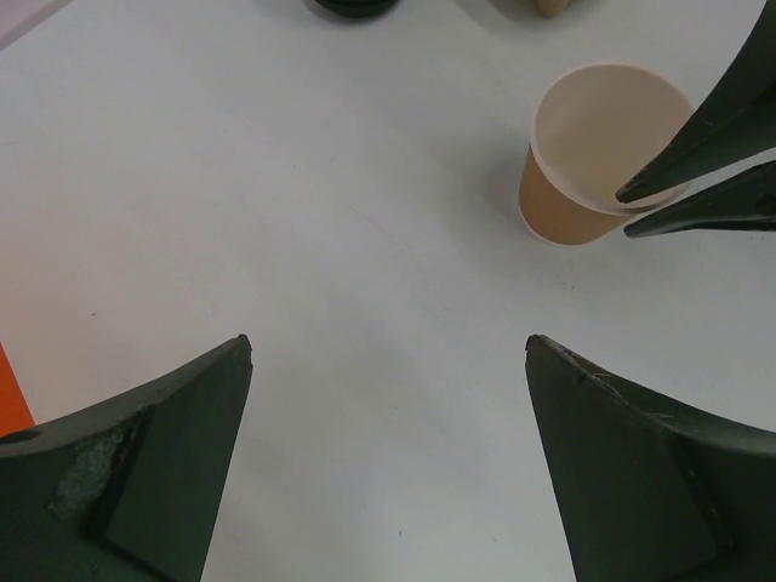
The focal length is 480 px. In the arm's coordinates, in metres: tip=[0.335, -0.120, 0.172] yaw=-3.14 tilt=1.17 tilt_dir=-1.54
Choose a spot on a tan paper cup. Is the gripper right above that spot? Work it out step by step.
Tan paper cup: pixel (608, 115)
Spot straight below the gripper: (406, 392)
Gap right in the picture: about 0.125 m
Gap up in the picture: about 0.156 m
Picture right, in the arm's axes = (cos(yaw), sin(yaw)) = (cos(-3.14), sin(-3.14)) = (-1.000, -0.002)
Picture up, in the arm's axes = (-sin(yaw), cos(yaw)) = (0.002, -1.000)
Move = gap right * picture right + gap up * picture up = 0.125 * (-1.000, -0.002) + 0.156 * (0.002, -1.000) = (-0.125, -0.156) m
Goal = tip + move = (0.335, -0.120) + (-0.125, -0.156) = (0.210, -0.276) m
Distance to move = sqrt((-0.125)^2 + (-0.156)^2) = 0.200 m
Lined up (within 0.02 m)? 0.200 >= 0.02, so no
